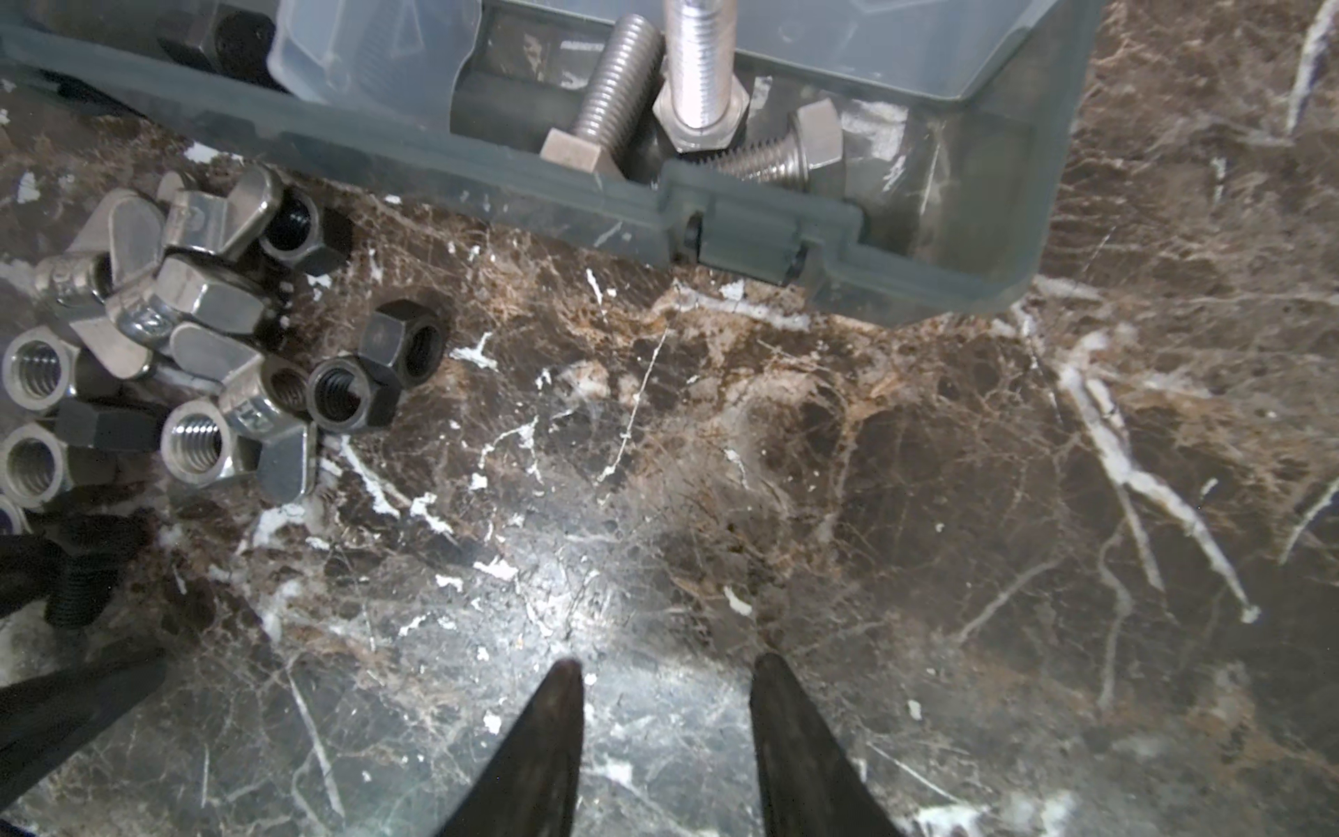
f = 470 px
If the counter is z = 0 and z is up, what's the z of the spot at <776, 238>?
Roughly 0.047 m.

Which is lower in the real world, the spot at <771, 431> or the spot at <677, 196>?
The spot at <771, 431>.

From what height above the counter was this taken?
Roughly 0.142 m.

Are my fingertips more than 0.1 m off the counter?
No.

